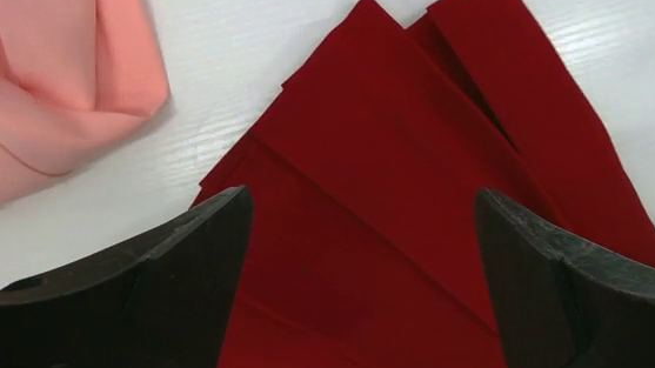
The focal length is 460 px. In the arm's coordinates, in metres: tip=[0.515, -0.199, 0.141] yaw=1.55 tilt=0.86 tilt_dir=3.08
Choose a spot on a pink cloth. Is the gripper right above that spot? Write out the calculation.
Pink cloth: at (82, 72)
Where the gripper would land: (361, 169)
Offset right in the image: about -0.144 m
Offset up in the image: about 0.053 m
Image right, in the arm's axes = (cos(yaw), sin(yaw)) = (cos(1.55), sin(1.55)) = (0.021, 1.000)
Image up, in the arm's axes = (-sin(yaw), cos(yaw)) = (-1.000, 0.021)
Move = offset right * image right + offset up * image up = -0.144 * (0.021, 1.000) + 0.053 * (-1.000, 0.021) = (-0.056, -0.143) m
Goal = tip + move = (0.515, -0.199) + (-0.056, -0.143) = (0.459, -0.342) m
Length of the move = sqrt((-0.056)^2 + (-0.143)^2) = 0.154 m
Lined up (within 0.02 m)? 0.154 >= 0.02, so no
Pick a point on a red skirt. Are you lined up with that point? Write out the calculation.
Red skirt: at (361, 321)
Where the gripper would land: (361, 169)
Offset right in the image: about 0.000 m
Offset up in the image: about -0.088 m
Image right, in the arm's axes = (cos(yaw), sin(yaw)) = (cos(1.55), sin(1.55)) = (0.021, 1.000)
Image up, in the arm's axes = (-sin(yaw), cos(yaw)) = (-1.000, 0.021)
Move = offset right * image right + offset up * image up = 0.000 * (0.021, 1.000) + (-0.088) * (-1.000, 0.021) = (0.088, -0.002) m
Goal = tip + move = (0.515, -0.199) + (0.088, -0.002) = (0.603, -0.201) m
Length of the move = sqrt(0.088^2 + (-0.002)^2) = 0.088 m
Lined up (within 0.02 m)? 0.088 >= 0.02, so no
